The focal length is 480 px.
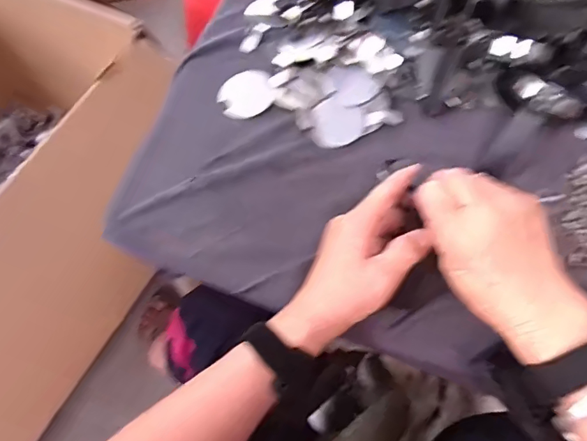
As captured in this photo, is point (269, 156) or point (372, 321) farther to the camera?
point (269, 156)

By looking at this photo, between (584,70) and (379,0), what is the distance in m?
0.213

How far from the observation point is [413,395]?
662 mm

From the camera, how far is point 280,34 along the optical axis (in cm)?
54.8

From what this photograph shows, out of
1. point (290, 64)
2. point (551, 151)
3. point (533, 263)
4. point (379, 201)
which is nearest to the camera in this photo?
point (533, 263)

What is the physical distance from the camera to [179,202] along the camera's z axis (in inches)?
17.41

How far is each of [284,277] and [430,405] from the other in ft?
1.199

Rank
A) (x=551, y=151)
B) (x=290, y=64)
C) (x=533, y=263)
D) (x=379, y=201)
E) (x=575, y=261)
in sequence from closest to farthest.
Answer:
1. (x=533, y=263)
2. (x=379, y=201)
3. (x=575, y=261)
4. (x=551, y=151)
5. (x=290, y=64)

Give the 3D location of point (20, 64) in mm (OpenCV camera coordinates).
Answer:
(-633, -361, 1109)

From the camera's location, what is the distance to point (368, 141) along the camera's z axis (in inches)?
18.56

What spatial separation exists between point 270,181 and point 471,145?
0.657ft

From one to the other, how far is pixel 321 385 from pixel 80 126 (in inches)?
19.58

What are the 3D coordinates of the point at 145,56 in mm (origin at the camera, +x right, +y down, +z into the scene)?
(-222, -245, 718)

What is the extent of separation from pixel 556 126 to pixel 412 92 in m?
0.140

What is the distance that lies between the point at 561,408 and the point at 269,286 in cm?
22.5

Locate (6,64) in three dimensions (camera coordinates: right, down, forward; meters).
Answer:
(-0.640, -0.347, 1.068)

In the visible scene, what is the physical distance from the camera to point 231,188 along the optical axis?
0.452m

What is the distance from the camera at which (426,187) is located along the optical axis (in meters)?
0.334

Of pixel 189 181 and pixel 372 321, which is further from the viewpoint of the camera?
pixel 189 181

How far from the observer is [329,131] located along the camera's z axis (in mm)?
477

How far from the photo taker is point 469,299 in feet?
1.074

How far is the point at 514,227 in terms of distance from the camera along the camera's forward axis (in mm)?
314

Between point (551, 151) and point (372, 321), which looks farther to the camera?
point (551, 151)
